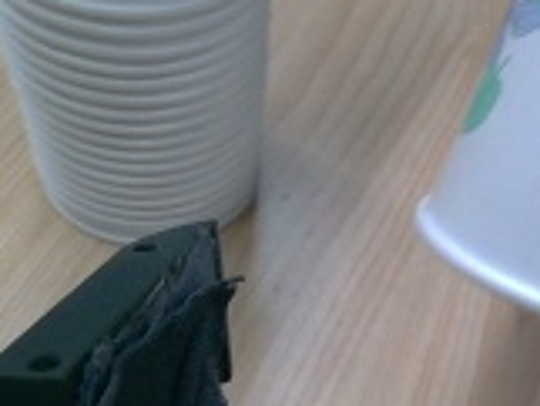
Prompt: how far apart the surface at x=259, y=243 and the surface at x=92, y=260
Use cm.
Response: 5.3 cm

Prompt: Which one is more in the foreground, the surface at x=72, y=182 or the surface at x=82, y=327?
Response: The surface at x=82, y=327

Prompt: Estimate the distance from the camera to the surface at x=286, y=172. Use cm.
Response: 27.7 cm

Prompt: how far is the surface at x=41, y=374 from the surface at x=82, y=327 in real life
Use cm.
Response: 0.8 cm

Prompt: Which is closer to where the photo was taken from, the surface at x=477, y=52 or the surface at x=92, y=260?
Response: The surface at x=92, y=260

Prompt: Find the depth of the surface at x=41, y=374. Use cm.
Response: 6.7 cm

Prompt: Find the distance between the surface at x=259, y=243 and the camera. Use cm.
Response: 25.7 cm

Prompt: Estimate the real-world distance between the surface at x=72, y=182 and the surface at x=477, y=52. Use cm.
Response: 18.8 cm

